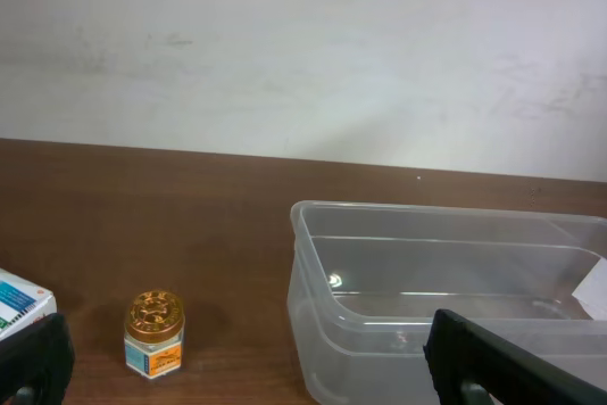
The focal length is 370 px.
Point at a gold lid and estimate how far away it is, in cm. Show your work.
Position in the image: (155, 319)
Endpoints: (127, 316), (183, 316)
Size in pixels = 183 - 127 = 56 px
True size: about 3.6 cm
Distance = focal length * true size / size in pixels = 370 * 3.6 / 56 = 23.8 cm
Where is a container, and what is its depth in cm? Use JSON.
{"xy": [395, 262], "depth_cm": 34.9}
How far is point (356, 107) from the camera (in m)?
0.613
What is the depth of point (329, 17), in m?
0.544
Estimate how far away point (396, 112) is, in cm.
62.4
